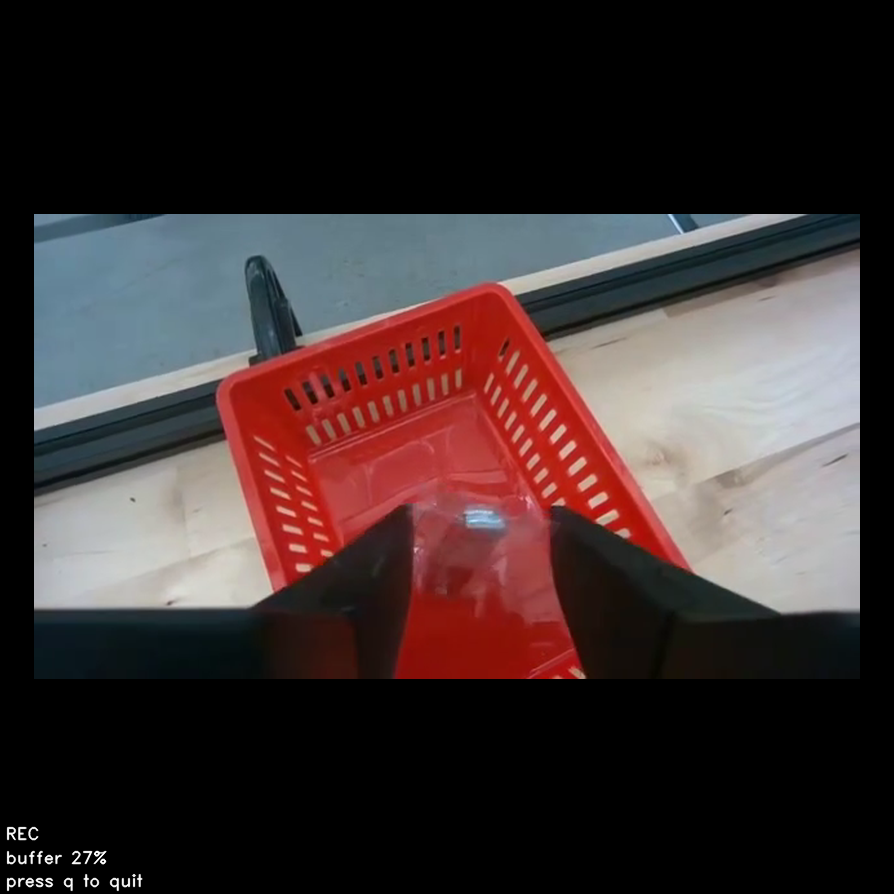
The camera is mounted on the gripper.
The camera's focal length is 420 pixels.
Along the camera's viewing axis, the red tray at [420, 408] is twenty centimetres out.
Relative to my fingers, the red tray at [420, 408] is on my left.
